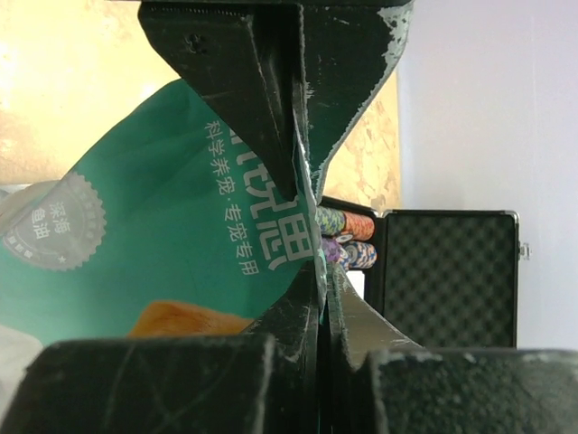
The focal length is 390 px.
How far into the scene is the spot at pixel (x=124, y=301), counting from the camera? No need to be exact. Its depth is about 0.17 m.
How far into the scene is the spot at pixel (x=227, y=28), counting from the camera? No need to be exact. Its depth is about 0.07 m.
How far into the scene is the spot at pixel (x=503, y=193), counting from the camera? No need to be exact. Its depth is about 0.64 m.
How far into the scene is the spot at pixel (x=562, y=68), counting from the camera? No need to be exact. Its depth is about 0.58 m.
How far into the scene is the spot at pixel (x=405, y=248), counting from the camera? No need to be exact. Its depth is about 0.62 m.
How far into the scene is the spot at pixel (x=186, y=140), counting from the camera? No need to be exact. Its depth is about 0.16 m.
